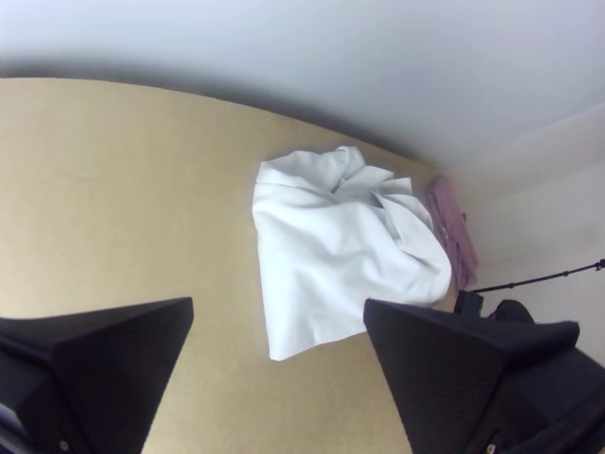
What is the distance between the camera and the t-shirt near (340, 244)?
A. 76.9 centimeters B. 38.5 centimeters
Answer:
B.
Give me the range from the camera to pixel (318, 267).
A. 19.8 centimeters B. 36.7 centimeters
Answer:
B.
what depth is pixel (323, 177) at
A. 43.1 centimeters B. 22.9 centimeters
Answer:
A.
what is the distance from camera to pixel (279, 232) minus the distance to pixel (213, 298)
A. 9.0 centimeters B. 5.3 centimeters
Answer:
B.
Estimate the camera's range to pixel (328, 66).
A. 27.3 centimeters B. 49.1 centimeters
Answer:
B.
What distance is pixel (293, 307) from the camera at?
A. 19.1 centimeters B. 34.6 centimeters C. 113.3 centimeters D. 62.6 centimeters
Answer:
B.
So how far away from us is pixel (397, 337) in this picture?
A. 6.0 centimeters B. 8.6 centimeters
Answer:
B.
